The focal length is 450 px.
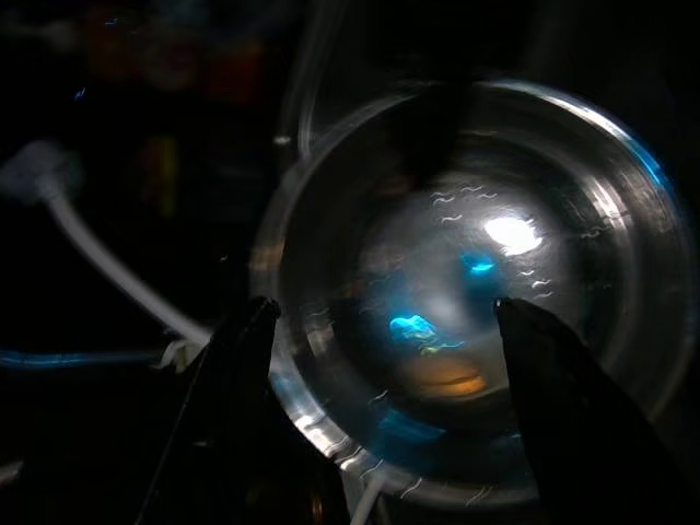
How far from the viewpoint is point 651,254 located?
0.624 ft

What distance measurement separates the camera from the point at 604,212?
7.86 inches

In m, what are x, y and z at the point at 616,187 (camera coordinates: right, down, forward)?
(0.115, -0.032, 0.195)

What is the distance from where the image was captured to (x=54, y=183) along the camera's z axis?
353 millimetres

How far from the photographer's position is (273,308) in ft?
0.364

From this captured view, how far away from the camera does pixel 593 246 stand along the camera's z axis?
201mm

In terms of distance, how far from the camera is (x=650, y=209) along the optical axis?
0.619 ft

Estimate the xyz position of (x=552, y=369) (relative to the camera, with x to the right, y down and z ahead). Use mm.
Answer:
(37, 20, 82)

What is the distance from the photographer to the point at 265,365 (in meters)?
0.103

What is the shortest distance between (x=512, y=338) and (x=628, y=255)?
0.423 feet

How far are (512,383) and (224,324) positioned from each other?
6.5cm

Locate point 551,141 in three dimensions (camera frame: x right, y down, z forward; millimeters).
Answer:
(88, -53, 197)

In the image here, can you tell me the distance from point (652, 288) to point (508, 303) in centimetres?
12.4

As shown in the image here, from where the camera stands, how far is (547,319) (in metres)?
0.091

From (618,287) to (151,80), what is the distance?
20.71 inches

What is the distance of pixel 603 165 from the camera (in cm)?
19.3

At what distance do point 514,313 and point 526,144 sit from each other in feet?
0.415
